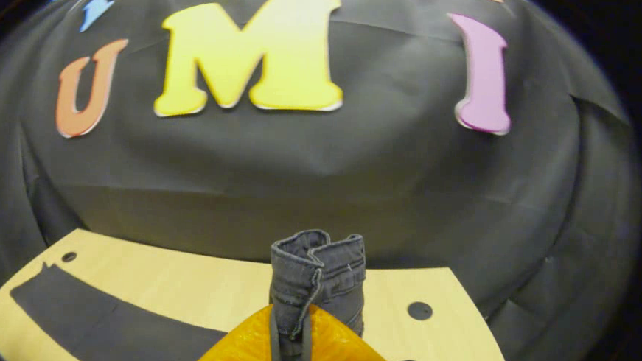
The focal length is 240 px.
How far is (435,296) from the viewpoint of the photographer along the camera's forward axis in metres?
0.44

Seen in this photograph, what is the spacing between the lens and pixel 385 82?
0.40 m

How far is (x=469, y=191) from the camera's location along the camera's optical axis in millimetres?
485

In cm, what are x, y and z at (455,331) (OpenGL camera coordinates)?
(28.2, -31.2, -31.6)

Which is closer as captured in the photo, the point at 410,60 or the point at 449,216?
the point at 410,60

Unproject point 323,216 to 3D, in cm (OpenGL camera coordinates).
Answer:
(0.6, -8.8, -49.9)

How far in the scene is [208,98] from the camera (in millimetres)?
408

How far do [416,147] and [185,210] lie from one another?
0.54 m

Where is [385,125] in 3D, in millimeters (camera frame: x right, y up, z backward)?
(123, 118, -423)

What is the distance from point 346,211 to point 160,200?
1.477ft

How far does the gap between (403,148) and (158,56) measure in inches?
22.72

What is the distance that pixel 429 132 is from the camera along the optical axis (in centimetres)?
43.1

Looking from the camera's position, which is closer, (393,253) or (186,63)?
(186,63)

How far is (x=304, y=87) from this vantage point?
1.314ft

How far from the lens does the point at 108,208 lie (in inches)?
19.52

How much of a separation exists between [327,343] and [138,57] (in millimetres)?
678

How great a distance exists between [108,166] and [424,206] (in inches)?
32.15

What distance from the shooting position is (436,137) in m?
0.43

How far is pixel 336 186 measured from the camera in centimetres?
47.2

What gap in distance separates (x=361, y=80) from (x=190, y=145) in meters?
0.37
